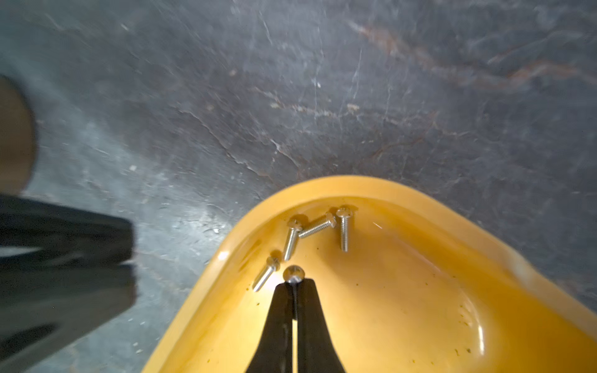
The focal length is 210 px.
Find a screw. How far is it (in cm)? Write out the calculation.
Pixel: (326, 222)
Opposite edges: (304, 229), (335, 218)
Apparent span = √((335 − 304)² + (229 − 218)²) = 33 px
True span ≈ 1.9 cm
Depth = focal length × true span / apparent span = 210 × 1.9 / 33 = 12.1 cm
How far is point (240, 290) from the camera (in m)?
0.13
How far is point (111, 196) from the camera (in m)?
0.14
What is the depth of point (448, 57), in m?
0.12
